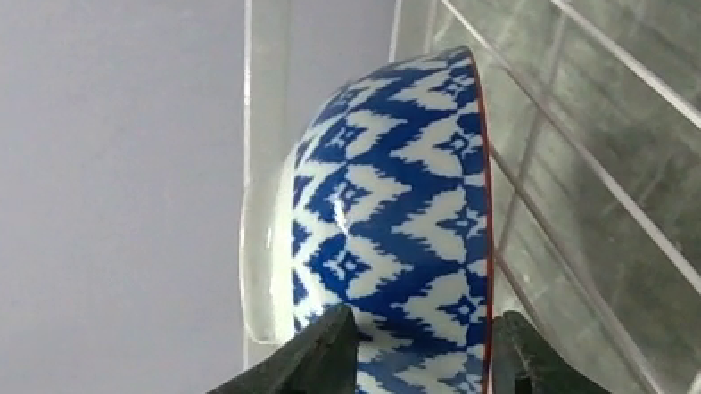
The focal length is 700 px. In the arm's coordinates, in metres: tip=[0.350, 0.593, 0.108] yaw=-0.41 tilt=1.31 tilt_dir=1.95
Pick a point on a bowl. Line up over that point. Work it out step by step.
Bowl: pixel (371, 221)
Going straight down, the gripper lands at: (435, 314)
Gap right in the picture ≈ -0.007 m
Gap up in the picture ≈ 0.020 m
Picture right, in the arm's axes = (cos(yaw), sin(yaw)) = (cos(-0.41), sin(-0.41)) = (0.917, -0.399)
Picture up, in the arm's axes = (-sin(yaw), cos(yaw)) = (0.399, 0.917)
Move = gap right × picture right + gap up × picture up = -0.007 × (0.917, -0.399) + 0.020 × (0.399, 0.917) = (0.002, 0.021) m
Target = tip + move = (0.350, 0.593) + (0.002, 0.021) = (0.352, 0.614) m
Length of the move = √(0.002² + 0.021²) = 0.021 m
Lined up before the move (within 0.02 m)? 0.021 ≥ 0.02, so no
